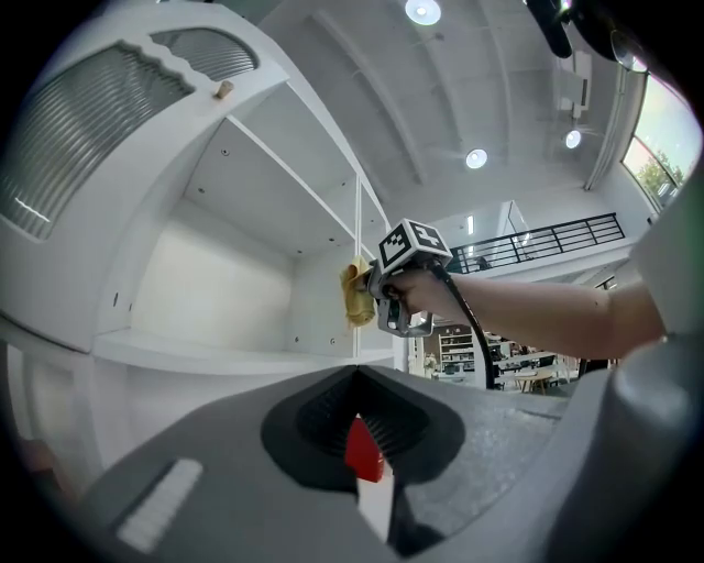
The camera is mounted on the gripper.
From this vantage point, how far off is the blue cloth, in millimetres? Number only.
not found
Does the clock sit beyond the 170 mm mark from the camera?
not in this picture
Range to pixel (300, 319), in millimetres? Number only.
458
